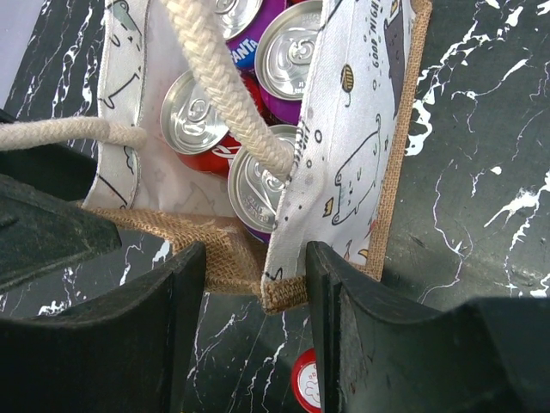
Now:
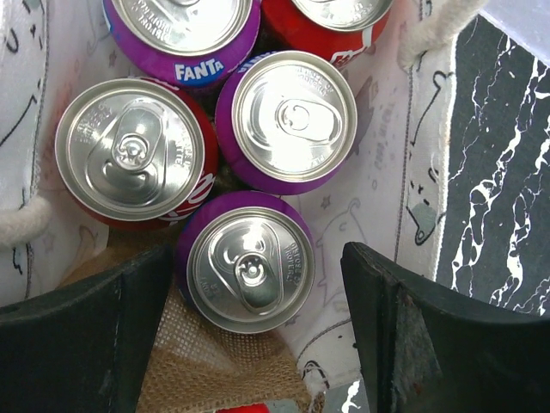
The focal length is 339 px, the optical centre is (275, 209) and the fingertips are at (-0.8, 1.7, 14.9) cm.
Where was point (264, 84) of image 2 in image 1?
[279, 38]
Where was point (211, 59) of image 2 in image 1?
[246, 39]
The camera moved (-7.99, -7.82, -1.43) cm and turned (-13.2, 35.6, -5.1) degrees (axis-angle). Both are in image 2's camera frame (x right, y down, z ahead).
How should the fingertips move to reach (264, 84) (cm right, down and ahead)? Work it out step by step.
In image 1: (279, 38)
Lens distortion: small
Without the rotation = (279, 38) rotated by (13.2, -35.6, 5.1) degrees = (43, -144)
Shift in y = -144 - 84 = -228 px
Pixels from centre = -144 - 209 = -353 px
Depth = (focal length * move down - pixels from centre * move ahead) / shift = (339 * (-7.82) - (-353) * (-1.43)) / (-228) = (-2650.98 - 504.79) / (-228) = -3155.77 / (-228) = 13.8 cm
Right of the camera = (x - centre x) * depth / focal length = (264 - 275) * 13.8 / 339 = -0.4 cm
Down from the camera = (y - centre y) * depth / focal length = (84 - 209) * 13.8 / 339 = -5.1 cm
From the fingertips = (right, down, depth) - fingertips = (-0.4, -5.1, 13.8) - (-0.8, 1.7, 14.9) = (0.4, -6.8, -1.1) cm
Between the fingers? no
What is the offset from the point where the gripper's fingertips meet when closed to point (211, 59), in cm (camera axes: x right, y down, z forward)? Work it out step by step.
In image 1: (246, 39)
Lens distortion: small
Without the rotation = (246, 39) rotated by (13.2, -35.6, 5.1) degrees = (-19, -174)
Shift in y = -174 - 59 = -233 px
Pixels from centre = -174 - 209 = -383 px
Depth = (focal length * move down - pixels from centre * move ahead) / shift = (339 * (-7.82) - (-383) * (-1.43)) / (-233) = (-2650.98 - 547.69) / (-233) = -3198.67 / (-233) = 13.7 cm
Right of the camera = (x - centre x) * depth / focal length = (211 - 275) * 13.7 / 339 = -2.6 cm
Down from the camera = (y - centre y) * depth / focal length = (59 - 209) * 13.7 / 339 = -6.1 cm
From the fingertips = (right, down, depth) - fingertips = (-2.6, -6.1, 13.7) - (-0.8, 1.7, 14.9) = (-1.8, -7.8, -1.2) cm
Between the fingers? no
